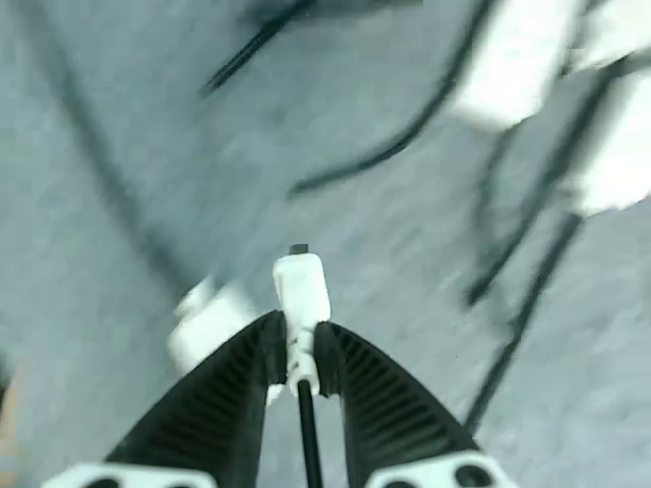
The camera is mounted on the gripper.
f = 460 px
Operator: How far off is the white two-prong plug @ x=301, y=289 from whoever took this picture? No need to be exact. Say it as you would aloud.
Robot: Thirteen centimetres.
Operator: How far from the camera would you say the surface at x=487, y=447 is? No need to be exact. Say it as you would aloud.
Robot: Twenty-two centimetres.
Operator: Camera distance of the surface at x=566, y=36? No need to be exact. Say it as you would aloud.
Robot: Eighteen centimetres.
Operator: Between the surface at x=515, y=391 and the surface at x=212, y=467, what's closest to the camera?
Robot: The surface at x=212, y=467.
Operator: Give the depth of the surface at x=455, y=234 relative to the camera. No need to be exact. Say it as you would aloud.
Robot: Twenty-one centimetres.
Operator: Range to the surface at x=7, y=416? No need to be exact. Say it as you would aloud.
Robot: Twenty-one centimetres.
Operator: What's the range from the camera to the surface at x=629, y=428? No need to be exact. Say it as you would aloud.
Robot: Twenty-three centimetres.
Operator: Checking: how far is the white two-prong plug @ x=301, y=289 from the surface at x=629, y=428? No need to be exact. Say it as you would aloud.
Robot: Twenty centimetres.
